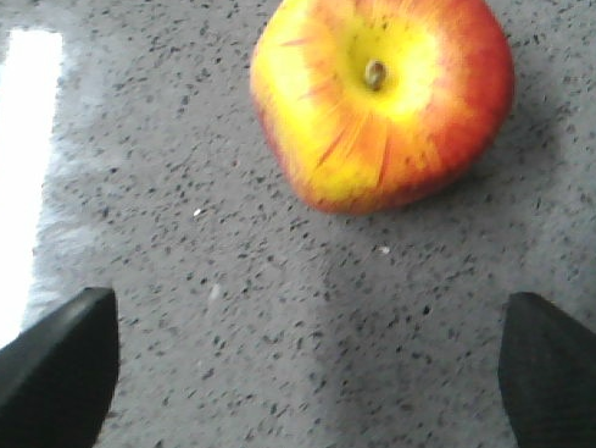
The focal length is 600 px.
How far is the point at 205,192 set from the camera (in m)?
0.21

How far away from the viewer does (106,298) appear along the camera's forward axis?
11.2 cm

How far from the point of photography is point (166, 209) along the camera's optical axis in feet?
0.68

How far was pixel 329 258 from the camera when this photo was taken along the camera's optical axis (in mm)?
203

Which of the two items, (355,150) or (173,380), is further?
(173,380)

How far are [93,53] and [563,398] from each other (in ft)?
0.61

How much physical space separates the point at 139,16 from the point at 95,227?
0.08 meters

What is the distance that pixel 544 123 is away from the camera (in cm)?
20.4

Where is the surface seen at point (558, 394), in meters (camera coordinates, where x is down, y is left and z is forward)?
(0.026, -0.040, 0.094)

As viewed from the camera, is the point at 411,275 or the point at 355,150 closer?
the point at 355,150

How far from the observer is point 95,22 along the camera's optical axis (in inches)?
8.42

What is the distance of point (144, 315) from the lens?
0.676 feet

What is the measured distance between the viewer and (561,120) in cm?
20.4

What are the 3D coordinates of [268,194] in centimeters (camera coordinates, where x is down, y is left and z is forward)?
(-1.0, 1.0, 20.6)

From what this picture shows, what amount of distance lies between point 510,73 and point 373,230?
0.239 ft

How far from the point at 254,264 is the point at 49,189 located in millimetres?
75

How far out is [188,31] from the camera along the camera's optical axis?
21.2 cm

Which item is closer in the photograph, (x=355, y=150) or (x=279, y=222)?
(x=355, y=150)

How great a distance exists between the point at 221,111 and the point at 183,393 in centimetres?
9.5

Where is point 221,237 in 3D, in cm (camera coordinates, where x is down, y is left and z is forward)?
(0.4, 2.6, 20.6)

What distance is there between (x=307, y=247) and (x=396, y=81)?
74mm
